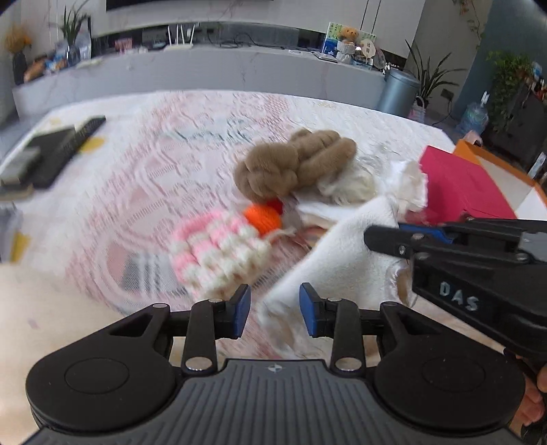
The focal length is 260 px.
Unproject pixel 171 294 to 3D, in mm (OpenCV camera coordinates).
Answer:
(-98, 61, 224)

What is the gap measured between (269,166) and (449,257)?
0.543 feet

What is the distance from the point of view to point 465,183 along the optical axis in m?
0.22

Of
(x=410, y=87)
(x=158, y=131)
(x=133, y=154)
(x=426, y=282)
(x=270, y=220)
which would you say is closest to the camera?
(x=426, y=282)

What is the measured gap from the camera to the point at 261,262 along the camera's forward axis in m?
0.22

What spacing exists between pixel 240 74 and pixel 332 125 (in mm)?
1327

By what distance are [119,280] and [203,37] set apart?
6.171 feet

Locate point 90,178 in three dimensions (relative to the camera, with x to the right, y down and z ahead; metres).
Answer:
(-0.278, -0.078, 0.307)

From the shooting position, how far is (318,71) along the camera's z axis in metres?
1.49

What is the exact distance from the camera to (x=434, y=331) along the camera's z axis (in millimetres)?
69

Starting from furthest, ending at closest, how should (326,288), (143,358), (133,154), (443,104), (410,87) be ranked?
(443,104) → (410,87) → (133,154) → (326,288) → (143,358)

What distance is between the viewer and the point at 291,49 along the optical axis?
150.7cm

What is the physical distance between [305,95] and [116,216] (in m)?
1.71

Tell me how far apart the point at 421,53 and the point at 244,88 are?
154.8cm

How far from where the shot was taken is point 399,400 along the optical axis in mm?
45

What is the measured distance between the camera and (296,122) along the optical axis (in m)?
0.47

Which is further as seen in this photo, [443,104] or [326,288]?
[443,104]

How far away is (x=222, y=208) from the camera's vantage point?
0.987 feet

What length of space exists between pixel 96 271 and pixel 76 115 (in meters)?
0.49

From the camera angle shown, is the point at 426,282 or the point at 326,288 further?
the point at 326,288

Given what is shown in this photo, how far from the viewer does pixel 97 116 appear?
41.3cm

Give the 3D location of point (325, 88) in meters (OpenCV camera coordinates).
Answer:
(0.367, -1.010, 1.584)

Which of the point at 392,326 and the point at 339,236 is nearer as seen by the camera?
the point at 392,326
